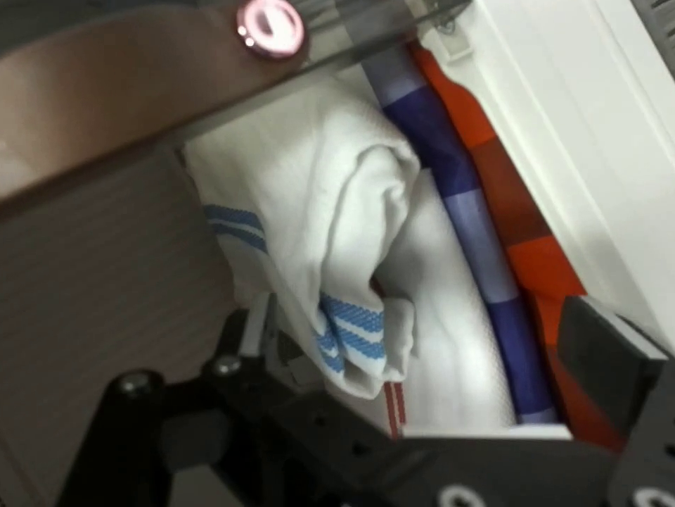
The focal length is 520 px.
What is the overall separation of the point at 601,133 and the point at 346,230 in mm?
79

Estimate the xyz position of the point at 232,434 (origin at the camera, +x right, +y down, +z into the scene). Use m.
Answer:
(-0.023, 0.040, 0.113)

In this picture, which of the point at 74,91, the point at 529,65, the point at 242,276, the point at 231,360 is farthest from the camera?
the point at 242,276

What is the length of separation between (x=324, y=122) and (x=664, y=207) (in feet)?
0.351

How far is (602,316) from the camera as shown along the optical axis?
14.7 cm

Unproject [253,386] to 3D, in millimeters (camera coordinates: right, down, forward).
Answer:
(-18, 28, 107)

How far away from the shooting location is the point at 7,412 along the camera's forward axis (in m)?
0.319

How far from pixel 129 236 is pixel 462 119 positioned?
27.0 cm

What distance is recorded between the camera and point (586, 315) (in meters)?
0.150

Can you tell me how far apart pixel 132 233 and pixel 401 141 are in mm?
265

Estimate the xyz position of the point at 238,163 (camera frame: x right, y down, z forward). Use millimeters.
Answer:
(-45, -41, 235)

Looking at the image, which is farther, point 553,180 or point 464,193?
point 464,193

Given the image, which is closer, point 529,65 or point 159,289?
point 529,65

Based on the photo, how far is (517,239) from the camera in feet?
0.597

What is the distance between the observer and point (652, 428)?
0.093 metres

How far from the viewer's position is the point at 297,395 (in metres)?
0.098

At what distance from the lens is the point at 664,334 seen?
0.485 ft

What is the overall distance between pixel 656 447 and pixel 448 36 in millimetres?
113

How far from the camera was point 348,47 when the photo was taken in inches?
5.25

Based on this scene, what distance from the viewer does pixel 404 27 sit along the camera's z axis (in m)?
0.142

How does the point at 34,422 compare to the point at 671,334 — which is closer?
the point at 671,334

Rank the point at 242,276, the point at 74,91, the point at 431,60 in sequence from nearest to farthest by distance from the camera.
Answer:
the point at 74,91
the point at 431,60
the point at 242,276

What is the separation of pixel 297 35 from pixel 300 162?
7.7 cm
